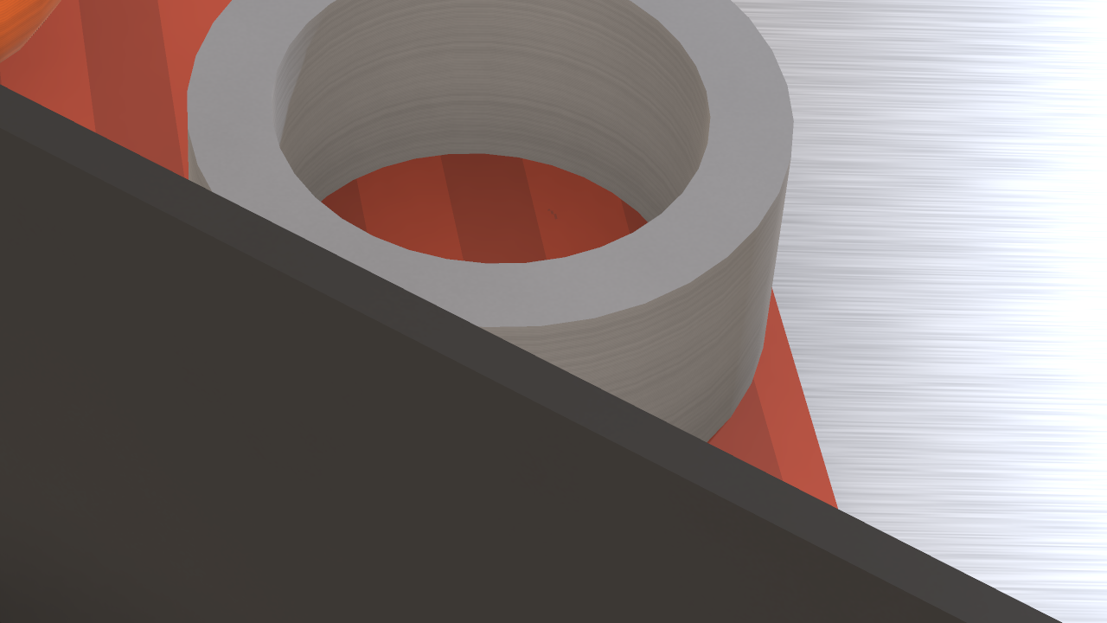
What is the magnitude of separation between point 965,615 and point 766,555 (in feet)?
0.095

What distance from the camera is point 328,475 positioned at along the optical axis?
523 mm

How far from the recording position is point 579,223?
0.679 metres

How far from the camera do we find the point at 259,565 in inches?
21.58

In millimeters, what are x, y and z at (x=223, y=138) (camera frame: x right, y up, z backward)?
(-56, 30, -621)

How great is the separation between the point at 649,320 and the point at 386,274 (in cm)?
4.4

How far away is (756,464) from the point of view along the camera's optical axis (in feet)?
2.102

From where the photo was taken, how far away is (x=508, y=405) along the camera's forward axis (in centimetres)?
49.0

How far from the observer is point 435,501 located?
513mm

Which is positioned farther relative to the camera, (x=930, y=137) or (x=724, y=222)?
(x=930, y=137)

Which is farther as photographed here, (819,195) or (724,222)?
(819,195)

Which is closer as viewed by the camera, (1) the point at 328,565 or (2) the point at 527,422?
(2) the point at 527,422

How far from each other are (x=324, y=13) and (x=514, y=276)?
2.86 inches

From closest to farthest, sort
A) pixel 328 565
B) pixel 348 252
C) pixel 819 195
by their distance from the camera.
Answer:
1. pixel 328 565
2. pixel 348 252
3. pixel 819 195

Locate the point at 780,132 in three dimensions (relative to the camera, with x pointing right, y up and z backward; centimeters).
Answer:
(3.9, 3.1, -63.0)

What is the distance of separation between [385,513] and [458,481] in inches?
0.75

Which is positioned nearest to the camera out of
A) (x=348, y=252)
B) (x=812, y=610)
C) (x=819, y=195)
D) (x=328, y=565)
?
(x=812, y=610)

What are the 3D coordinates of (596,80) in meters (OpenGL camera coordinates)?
(0.008, 0.043, -0.669)

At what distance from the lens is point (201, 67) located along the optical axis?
632 mm

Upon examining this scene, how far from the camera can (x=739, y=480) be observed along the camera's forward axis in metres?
0.478

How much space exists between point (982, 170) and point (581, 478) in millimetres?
228

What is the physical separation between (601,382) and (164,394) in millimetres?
99

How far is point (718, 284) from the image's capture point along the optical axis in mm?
611
